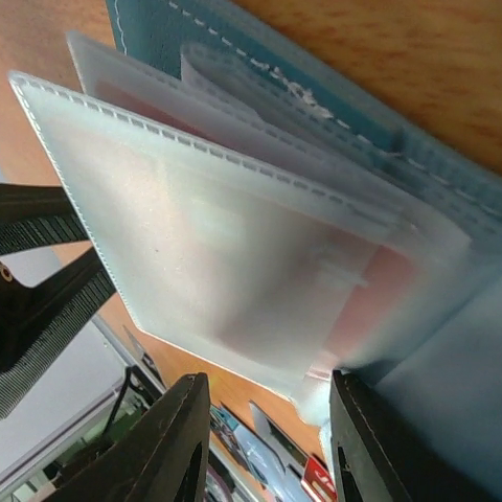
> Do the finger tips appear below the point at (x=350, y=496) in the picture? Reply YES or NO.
NO.
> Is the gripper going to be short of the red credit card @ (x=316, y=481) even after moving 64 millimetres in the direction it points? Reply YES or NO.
NO
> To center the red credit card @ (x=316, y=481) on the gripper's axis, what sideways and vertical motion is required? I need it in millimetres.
Correction is 20 millimetres to the right and 94 millimetres down.
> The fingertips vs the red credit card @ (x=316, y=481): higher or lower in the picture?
The fingertips are higher in the picture.
